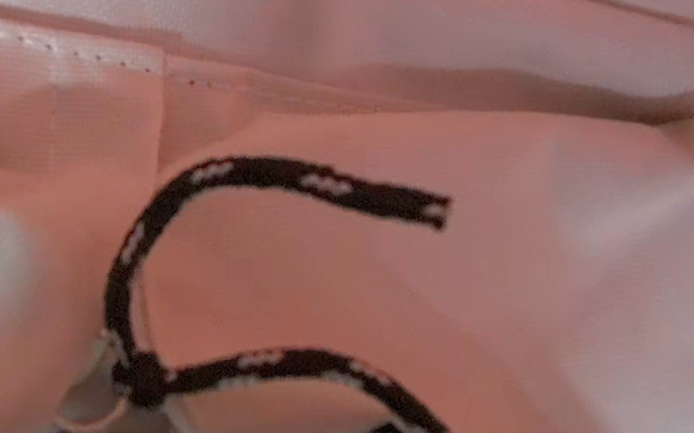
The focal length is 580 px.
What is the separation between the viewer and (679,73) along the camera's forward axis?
5.52 inches

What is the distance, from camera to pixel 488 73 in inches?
4.97

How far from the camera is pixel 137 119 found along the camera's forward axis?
0.095 m

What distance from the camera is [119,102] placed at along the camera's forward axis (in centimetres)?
9.4

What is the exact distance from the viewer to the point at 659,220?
0.444ft

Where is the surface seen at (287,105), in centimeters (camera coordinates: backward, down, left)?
(-11.1, -2.0, 1.1)

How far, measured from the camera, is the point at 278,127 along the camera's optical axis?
0.346 feet

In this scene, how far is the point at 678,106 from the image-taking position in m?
0.143

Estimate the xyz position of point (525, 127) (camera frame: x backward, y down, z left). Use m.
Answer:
(-0.124, -0.017, -0.032)

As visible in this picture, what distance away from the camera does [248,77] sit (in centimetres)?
10.6

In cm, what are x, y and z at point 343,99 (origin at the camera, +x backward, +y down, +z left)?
(-11.6, -2.2, 0.1)

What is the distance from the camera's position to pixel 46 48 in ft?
0.289
